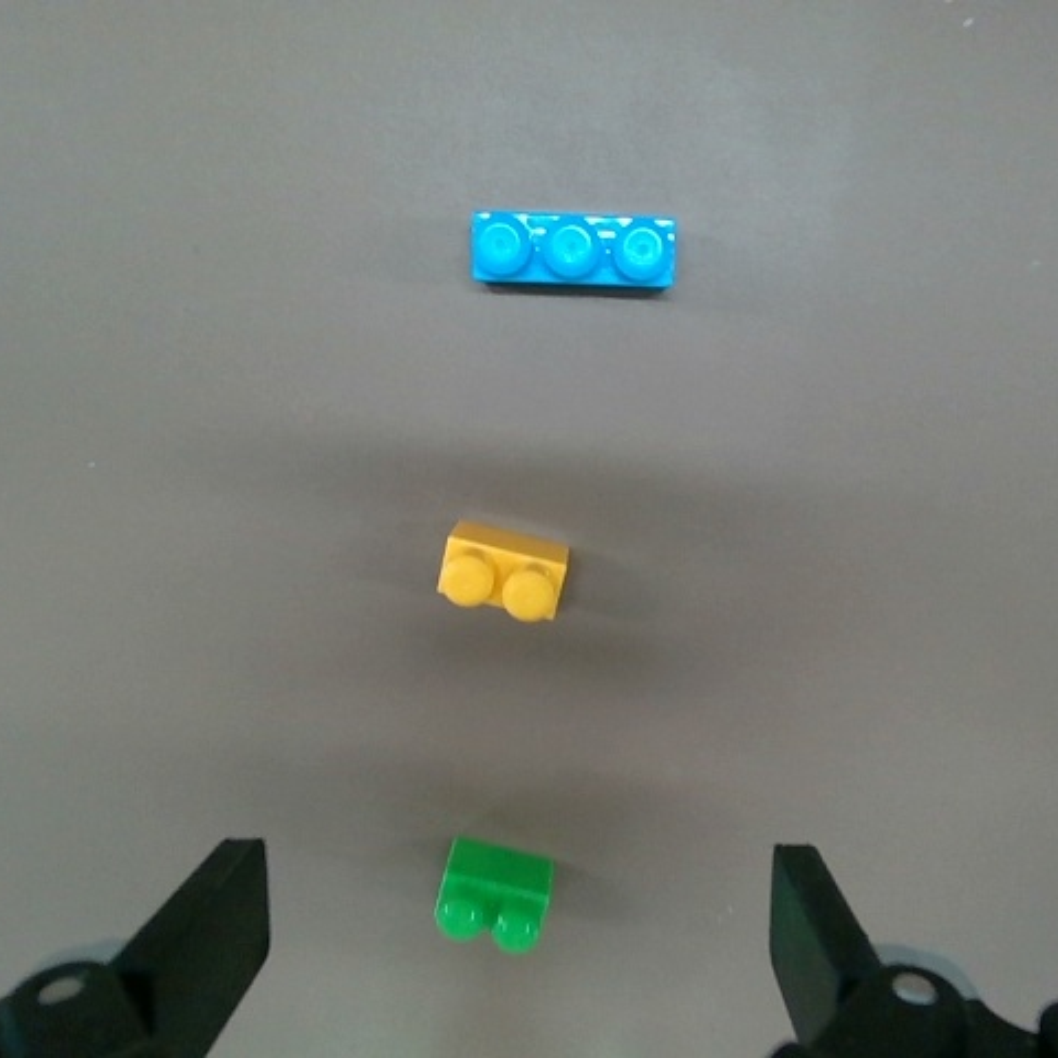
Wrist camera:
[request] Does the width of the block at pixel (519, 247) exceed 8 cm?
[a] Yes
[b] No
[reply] b
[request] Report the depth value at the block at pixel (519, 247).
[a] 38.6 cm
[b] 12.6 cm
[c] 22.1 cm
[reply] a
